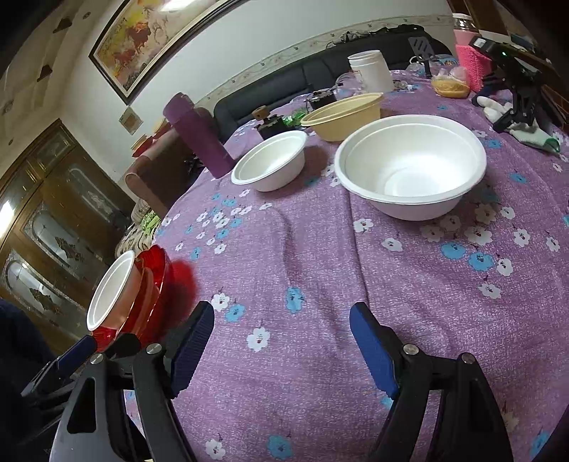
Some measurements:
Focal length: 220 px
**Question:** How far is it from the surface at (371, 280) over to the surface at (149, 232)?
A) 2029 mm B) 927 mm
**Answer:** A

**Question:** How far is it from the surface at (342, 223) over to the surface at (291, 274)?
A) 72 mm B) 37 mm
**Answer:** A

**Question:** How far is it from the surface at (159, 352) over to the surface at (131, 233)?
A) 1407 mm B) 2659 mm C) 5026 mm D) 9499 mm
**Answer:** B

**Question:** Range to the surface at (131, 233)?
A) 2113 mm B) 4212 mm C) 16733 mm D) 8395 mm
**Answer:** A

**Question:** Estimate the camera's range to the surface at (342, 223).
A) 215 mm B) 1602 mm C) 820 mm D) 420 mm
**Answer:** A

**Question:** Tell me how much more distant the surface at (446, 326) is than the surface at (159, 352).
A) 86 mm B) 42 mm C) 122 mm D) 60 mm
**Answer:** B

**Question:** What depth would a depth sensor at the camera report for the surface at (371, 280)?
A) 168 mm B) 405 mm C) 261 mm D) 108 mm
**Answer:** A

